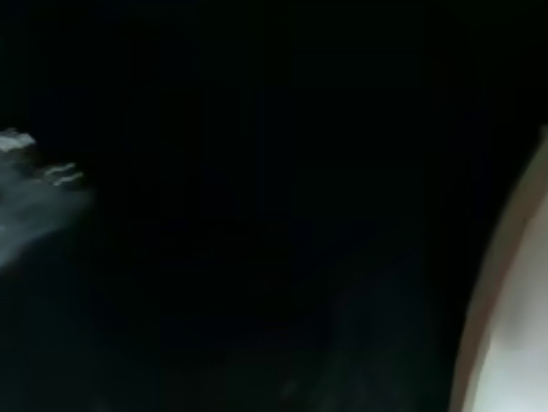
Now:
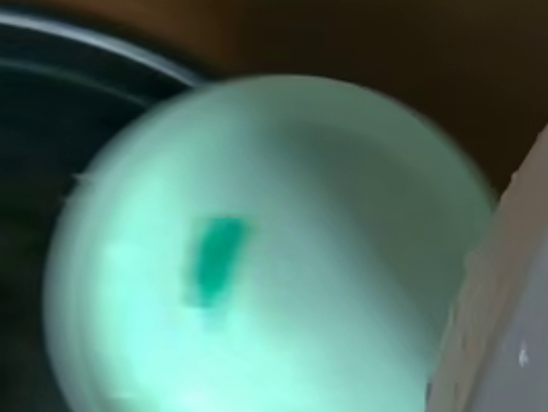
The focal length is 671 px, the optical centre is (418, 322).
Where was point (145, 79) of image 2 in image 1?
out of view
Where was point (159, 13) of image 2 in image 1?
out of view
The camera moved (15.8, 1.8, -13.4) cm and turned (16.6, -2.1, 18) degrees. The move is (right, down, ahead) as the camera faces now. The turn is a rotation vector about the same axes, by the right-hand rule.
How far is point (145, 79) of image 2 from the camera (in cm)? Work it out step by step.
Same point in image 1: out of view, so can't triangulate
Depth ≈ 28.7 cm
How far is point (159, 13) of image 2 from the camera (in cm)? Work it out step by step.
Same point in image 1: out of view, so can't triangulate
Depth ≈ 29.7 cm
